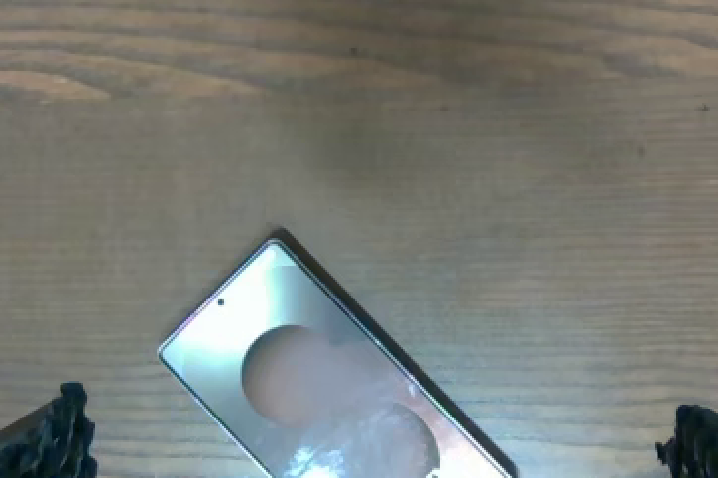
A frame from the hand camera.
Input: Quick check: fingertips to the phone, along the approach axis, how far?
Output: 162 mm
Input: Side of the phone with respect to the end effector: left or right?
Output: left
